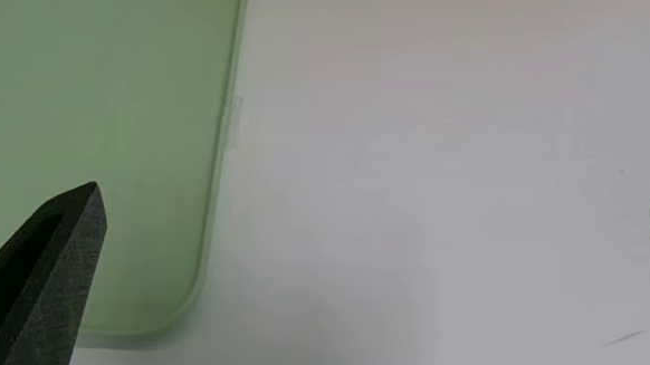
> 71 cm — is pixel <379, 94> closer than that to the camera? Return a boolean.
True
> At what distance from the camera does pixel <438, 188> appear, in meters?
0.370
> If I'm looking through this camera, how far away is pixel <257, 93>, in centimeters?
40.0
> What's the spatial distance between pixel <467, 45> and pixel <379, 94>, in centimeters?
5.9
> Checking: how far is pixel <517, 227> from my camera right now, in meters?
0.359
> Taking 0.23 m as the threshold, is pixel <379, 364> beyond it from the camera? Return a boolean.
True
